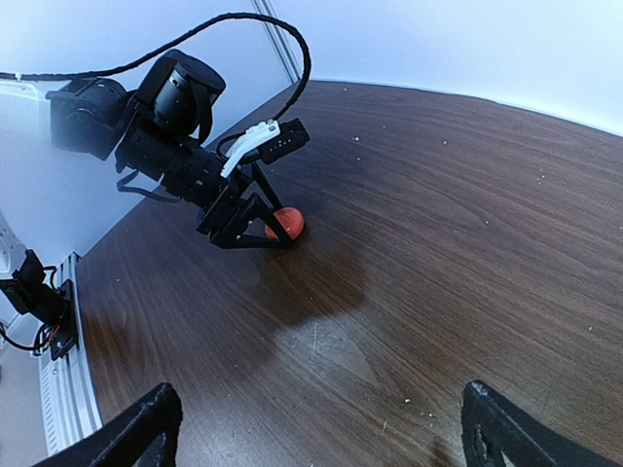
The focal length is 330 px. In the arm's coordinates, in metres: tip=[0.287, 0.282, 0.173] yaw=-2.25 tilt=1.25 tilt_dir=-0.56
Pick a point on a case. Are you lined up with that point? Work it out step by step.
Case: at (287, 223)
Going straight down, the gripper lands at: (399, 458)
Offset right in the picture ≈ -0.087 m
Offset up in the picture ≈ 0.257 m
Picture right, in the arm's axes = (cos(yaw), sin(yaw)) = (cos(-2.25), sin(-2.25)) = (-0.628, -0.778)
Picture up, in the arm's axes = (-sin(yaw), cos(yaw)) = (0.778, -0.628)
Move = offset right * picture right + offset up * picture up = -0.087 * (-0.628, -0.778) + 0.257 * (0.778, -0.628) = (0.255, -0.094) m
New position = tip + move = (0.287, 0.282) + (0.255, -0.094) = (0.542, 0.188) m
Distance to move = sqrt(0.255^2 + (-0.094)^2) = 0.272 m
Lined up (within 0.02 m)? 0.272 >= 0.02, so no
